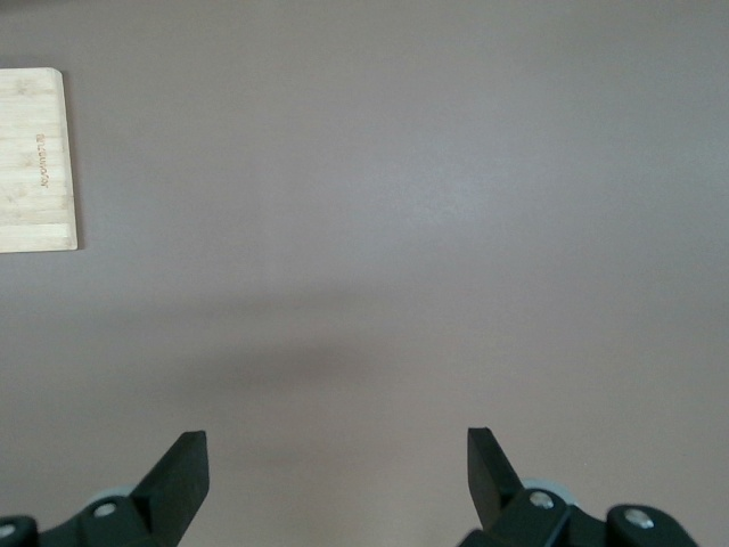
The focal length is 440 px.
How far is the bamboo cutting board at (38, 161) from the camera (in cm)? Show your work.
Real size ~ 24.1 cm
Edge pixels: (38, 68), (38, 250)
Size in the image = 250 - 68 = 182 px
Depth = focal length * real size / size in the image = 440 * 24.1 / 182 = 58.3 cm
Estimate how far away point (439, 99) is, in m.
0.59
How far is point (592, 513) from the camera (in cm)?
63.9
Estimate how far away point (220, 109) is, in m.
0.59
